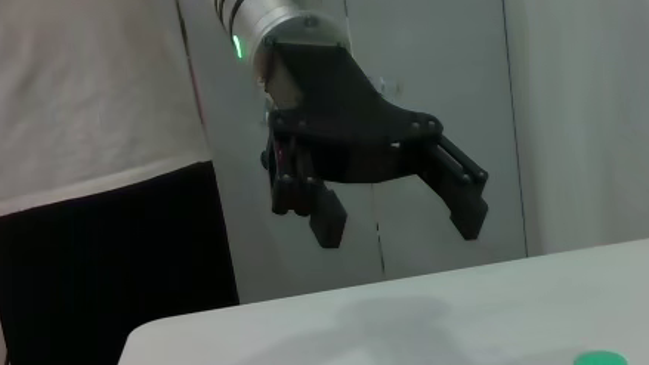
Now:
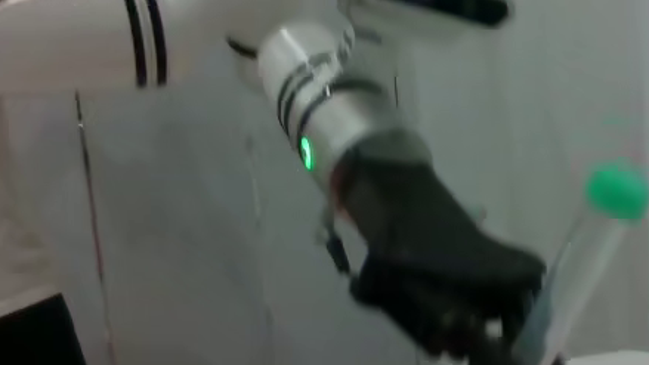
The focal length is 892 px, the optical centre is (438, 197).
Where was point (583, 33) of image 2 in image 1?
out of view
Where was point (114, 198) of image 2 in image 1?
[213, 72]
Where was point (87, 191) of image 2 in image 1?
[186, 66]
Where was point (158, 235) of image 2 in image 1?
[258, 109]
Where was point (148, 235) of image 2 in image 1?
[248, 109]
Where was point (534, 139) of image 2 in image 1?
out of view
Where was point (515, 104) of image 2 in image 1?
out of view
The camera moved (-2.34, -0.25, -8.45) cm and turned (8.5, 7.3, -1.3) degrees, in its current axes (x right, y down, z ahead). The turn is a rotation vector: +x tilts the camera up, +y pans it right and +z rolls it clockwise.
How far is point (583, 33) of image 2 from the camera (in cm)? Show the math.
Same point in image 1: out of view, so can't triangulate
Estimated depth ≈ 134.3 cm
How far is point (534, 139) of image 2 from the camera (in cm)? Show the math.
Same point in image 1: out of view, so can't triangulate
Estimated depth ≈ 153.7 cm
